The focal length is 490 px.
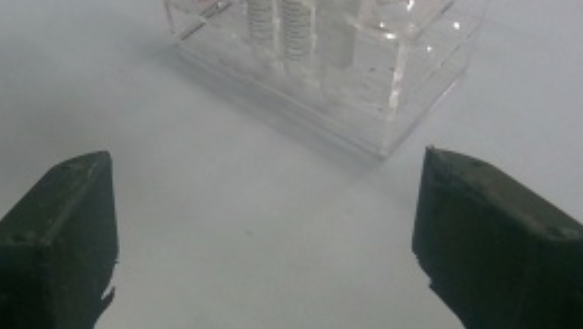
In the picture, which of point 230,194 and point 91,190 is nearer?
point 91,190

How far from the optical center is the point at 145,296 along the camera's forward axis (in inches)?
7.88

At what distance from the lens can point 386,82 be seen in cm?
23.0

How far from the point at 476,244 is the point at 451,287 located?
0.038ft

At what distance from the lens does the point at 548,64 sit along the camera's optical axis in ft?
0.940

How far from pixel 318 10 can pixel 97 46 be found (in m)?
0.161

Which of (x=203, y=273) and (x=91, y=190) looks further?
(x=203, y=273)

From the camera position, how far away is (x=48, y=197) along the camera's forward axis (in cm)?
8.0

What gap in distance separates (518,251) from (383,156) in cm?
16.9

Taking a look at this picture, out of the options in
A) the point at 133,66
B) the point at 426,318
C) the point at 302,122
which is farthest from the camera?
the point at 133,66

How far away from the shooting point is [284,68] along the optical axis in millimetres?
265

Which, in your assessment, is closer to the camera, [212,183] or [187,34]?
[212,183]

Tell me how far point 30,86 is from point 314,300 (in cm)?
21.3

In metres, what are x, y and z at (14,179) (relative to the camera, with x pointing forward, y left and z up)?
(0.238, 0.144, -0.007)

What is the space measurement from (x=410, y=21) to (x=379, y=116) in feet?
0.195

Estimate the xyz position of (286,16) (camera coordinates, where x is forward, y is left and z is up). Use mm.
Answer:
(235, 3, 69)

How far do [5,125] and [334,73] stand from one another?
7.30 inches

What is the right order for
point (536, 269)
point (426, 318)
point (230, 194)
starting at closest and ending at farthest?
point (536, 269)
point (426, 318)
point (230, 194)

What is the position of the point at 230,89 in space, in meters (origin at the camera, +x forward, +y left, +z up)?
(0.279, 0.035, 0.043)

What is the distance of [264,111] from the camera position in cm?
26.8

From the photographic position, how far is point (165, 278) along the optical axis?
20.6cm

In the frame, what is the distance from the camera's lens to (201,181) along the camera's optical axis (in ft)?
0.781

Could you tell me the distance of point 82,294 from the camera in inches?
3.09
